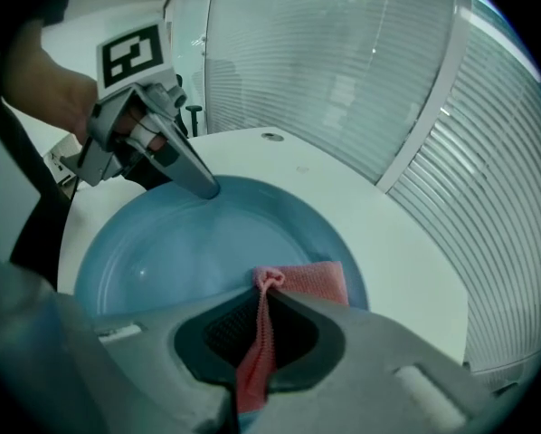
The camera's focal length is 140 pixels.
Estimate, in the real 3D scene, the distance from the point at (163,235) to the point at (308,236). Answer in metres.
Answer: As the crow flies, the point at (163,235) to the point at (308,236) is 0.159 m.
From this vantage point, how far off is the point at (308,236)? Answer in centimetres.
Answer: Along the camera's viewing axis, the point at (308,236) is 14.4 cm out.
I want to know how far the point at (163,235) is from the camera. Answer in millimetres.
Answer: The point at (163,235) has a depth from the camera of 125 mm.
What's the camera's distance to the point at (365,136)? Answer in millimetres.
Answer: Looking through the camera, the point at (365,136) is about 281 mm away.
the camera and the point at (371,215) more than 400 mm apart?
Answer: no
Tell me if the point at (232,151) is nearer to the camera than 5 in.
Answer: no
